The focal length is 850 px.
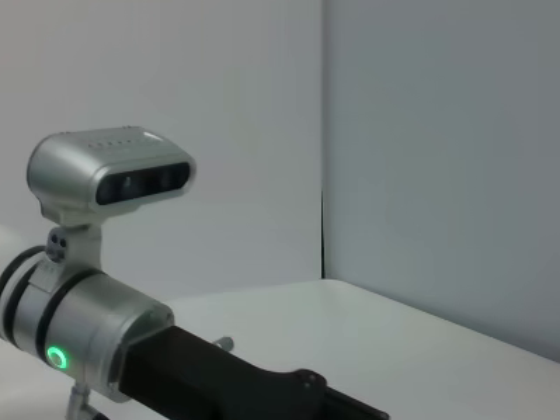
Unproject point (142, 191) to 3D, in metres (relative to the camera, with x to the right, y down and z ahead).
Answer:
(-0.071, -0.009, 0.439)

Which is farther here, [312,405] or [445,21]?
[445,21]

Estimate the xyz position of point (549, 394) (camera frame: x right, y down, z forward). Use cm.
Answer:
(20.5, 14.0, 64.8)

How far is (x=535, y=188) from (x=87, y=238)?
1.403 feet

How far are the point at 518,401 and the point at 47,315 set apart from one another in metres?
0.37

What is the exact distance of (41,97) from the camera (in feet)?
2.72

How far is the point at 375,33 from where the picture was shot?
90.4 centimetres

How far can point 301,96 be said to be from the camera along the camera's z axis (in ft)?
3.21

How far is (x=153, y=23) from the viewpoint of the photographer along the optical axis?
87.5cm

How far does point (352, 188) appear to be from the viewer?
0.97 m

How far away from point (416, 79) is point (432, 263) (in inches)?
7.30

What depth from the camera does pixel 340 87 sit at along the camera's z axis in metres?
0.97

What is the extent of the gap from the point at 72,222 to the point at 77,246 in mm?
17

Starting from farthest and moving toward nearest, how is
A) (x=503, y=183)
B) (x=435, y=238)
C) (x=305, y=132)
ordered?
(x=305, y=132), (x=435, y=238), (x=503, y=183)

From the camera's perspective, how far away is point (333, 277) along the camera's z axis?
102.6cm

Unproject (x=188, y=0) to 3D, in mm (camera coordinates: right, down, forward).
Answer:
(-95, -218, 891)

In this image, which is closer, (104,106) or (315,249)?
(104,106)

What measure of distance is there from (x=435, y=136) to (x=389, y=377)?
10.41 inches

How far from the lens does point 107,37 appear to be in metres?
0.85

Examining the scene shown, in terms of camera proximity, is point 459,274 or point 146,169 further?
point 459,274

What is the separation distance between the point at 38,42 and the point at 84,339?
0.47 metres

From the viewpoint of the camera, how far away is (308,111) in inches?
38.76

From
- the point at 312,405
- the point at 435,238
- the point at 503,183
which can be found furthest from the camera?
the point at 435,238
